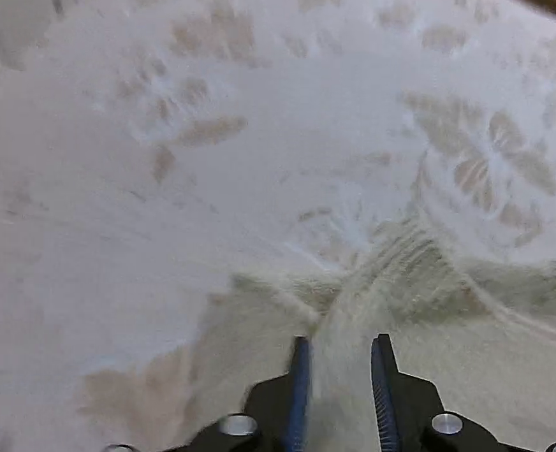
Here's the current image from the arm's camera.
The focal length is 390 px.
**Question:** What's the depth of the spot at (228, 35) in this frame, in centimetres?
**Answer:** Around 34.0 cm.

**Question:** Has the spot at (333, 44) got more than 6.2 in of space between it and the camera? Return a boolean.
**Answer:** true

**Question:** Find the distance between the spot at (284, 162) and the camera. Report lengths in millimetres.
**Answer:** Somewhere near 254 mm.

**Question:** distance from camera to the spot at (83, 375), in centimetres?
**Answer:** I'd say 17.5 cm.

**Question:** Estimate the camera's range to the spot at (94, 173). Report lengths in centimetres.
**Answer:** The camera is 24.5 cm from the spot at (94, 173).

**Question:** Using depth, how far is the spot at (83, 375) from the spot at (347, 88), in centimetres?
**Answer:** Close to 27.4 cm.

